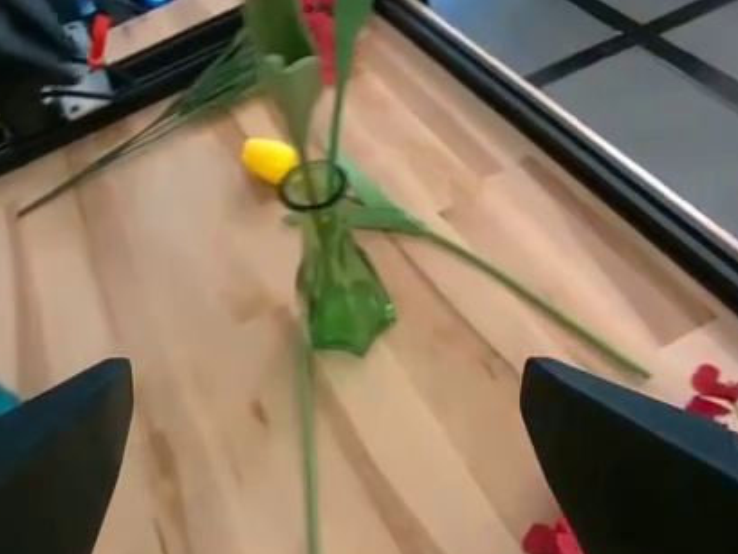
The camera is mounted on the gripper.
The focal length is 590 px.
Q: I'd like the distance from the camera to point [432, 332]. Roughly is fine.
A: Roughly 39 centimetres.
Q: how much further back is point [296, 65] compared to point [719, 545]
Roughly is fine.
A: Roughly 11 centimetres.
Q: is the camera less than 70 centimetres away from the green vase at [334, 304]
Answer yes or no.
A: Yes.
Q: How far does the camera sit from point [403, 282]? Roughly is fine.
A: Roughly 41 centimetres.
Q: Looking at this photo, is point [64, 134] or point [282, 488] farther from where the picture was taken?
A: Point [64, 134].
